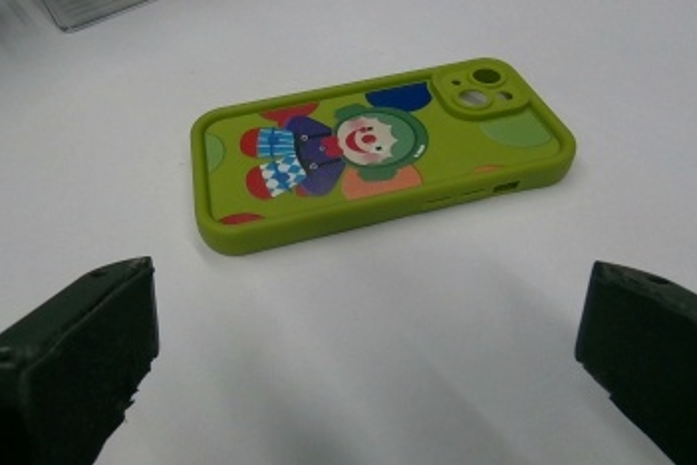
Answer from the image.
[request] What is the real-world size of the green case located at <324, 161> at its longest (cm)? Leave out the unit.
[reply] 14.9
